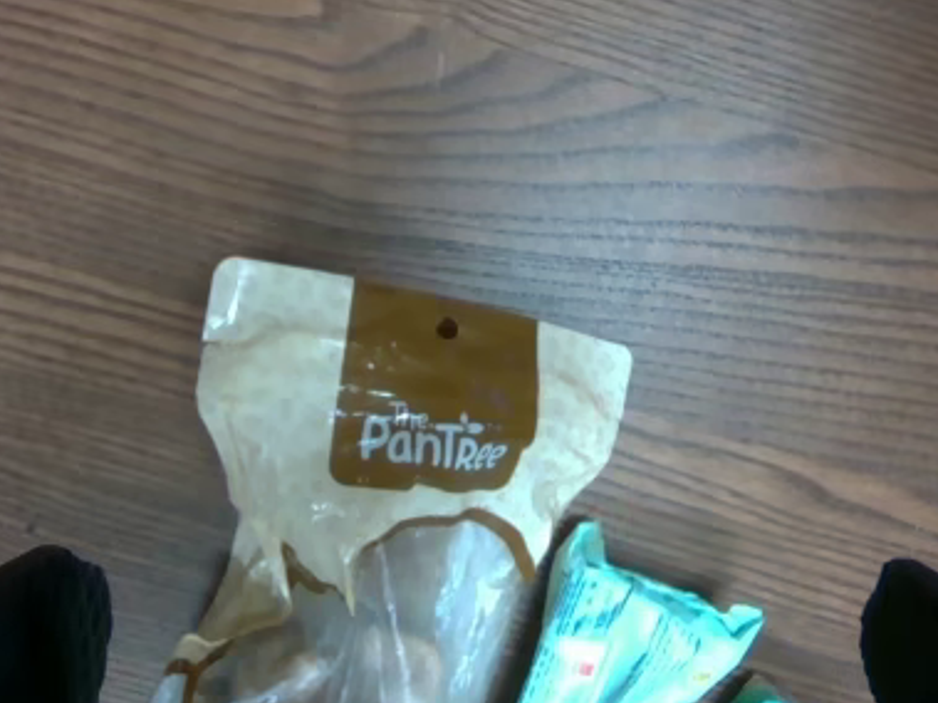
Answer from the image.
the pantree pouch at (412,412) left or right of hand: left
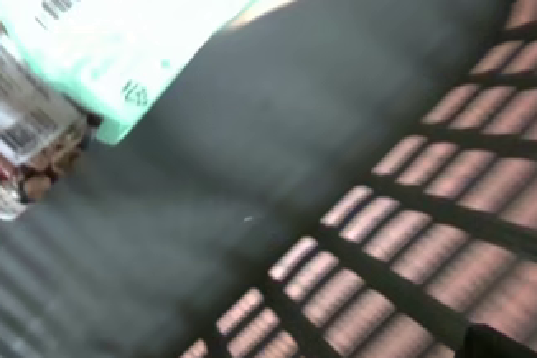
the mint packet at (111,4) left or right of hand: left
